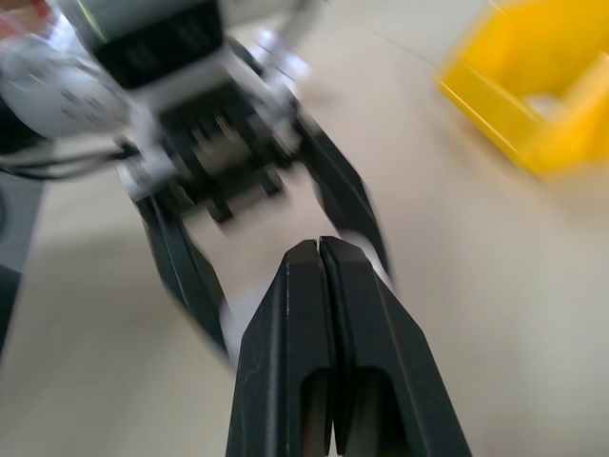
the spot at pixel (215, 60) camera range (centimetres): 12.7
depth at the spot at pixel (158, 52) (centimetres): 11.4
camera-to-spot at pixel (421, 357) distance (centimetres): 6.1
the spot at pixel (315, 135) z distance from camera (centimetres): 14.7
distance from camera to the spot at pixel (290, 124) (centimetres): 14.6
